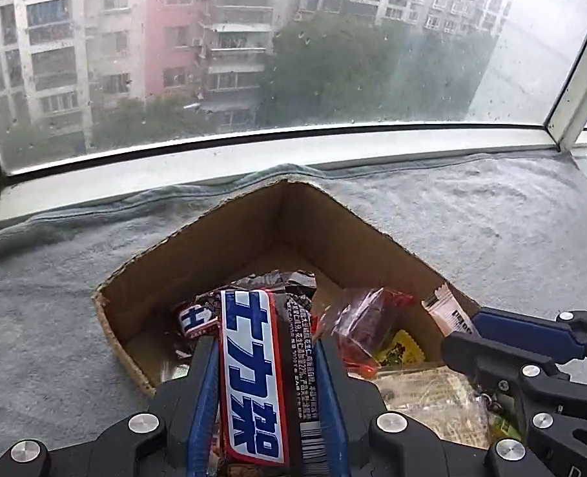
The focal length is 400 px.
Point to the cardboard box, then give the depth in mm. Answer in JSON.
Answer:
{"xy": [210, 243], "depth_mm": 252}

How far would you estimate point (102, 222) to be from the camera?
0.295 metres

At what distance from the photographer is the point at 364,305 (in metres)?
0.243

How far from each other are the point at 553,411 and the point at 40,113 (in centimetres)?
36.3

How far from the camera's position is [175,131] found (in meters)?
0.337

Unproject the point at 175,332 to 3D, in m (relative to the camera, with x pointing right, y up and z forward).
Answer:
(-0.071, -0.057, 0.228)

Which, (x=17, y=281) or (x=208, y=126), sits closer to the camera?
(x=17, y=281)

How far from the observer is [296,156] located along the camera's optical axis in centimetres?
38.2

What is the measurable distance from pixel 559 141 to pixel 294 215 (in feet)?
2.037

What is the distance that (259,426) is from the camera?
3.71 inches

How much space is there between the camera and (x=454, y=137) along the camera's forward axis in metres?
0.493

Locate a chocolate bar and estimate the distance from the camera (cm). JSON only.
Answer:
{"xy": [252, 379], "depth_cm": 10.2}

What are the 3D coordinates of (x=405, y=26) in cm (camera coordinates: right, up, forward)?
(11.9, 21.9, 35.9)

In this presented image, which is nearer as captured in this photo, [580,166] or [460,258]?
[460,258]

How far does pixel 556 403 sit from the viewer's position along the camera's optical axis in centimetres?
10.1

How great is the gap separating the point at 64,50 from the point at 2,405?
25.2cm

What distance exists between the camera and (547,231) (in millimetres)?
424

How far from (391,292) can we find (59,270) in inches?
9.37

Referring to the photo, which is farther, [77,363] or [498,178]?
[498,178]
